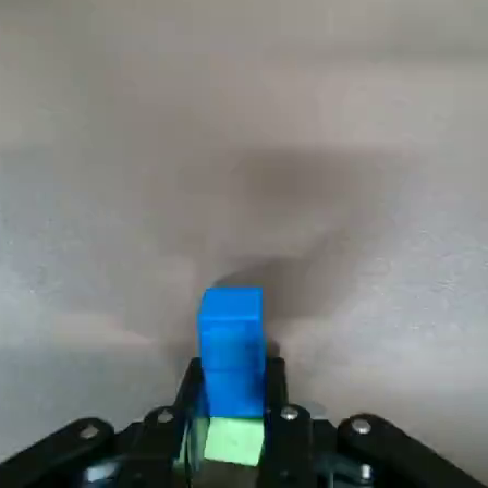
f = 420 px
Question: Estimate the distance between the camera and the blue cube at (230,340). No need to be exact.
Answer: ~0.13 m.

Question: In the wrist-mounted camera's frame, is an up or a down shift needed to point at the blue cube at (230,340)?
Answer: Up.

